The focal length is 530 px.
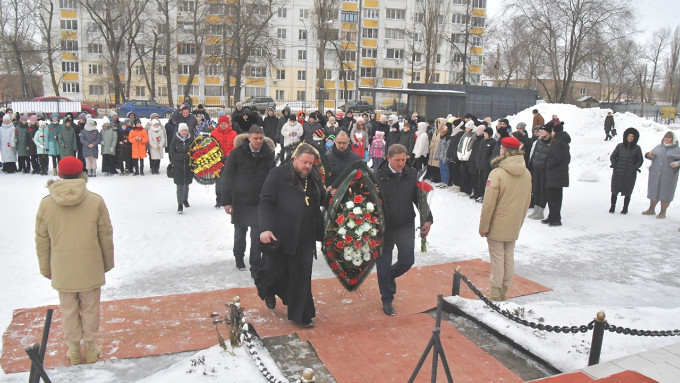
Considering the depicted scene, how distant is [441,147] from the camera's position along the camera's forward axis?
14945 millimetres

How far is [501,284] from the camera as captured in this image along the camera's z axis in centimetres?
636

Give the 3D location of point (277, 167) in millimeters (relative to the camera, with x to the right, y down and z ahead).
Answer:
(-668, -251, 5574)

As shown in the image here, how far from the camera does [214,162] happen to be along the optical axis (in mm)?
10766

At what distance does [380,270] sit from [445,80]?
68.3m

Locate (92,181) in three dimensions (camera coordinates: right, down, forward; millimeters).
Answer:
(-7025, -294, 14883)

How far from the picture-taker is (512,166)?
6.11 metres

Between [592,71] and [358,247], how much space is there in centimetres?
4580

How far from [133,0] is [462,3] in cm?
4033

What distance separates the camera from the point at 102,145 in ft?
51.4

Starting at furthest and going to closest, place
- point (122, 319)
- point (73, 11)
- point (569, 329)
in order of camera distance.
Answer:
point (73, 11), point (122, 319), point (569, 329)

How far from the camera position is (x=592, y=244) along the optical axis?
9.46m

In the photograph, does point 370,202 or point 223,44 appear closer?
point 370,202

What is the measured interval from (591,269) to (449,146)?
6.96m

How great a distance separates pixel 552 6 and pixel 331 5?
17716 mm

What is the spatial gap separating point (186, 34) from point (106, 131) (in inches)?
1908

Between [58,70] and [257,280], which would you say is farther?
[58,70]

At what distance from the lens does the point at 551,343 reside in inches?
207

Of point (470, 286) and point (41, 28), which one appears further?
point (41, 28)

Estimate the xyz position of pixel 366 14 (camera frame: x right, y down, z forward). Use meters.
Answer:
(3.40, -22.37, 66.50)

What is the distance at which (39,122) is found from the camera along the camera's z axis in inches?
631

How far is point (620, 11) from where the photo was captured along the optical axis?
122 ft

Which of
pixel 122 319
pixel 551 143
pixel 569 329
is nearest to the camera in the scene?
pixel 569 329
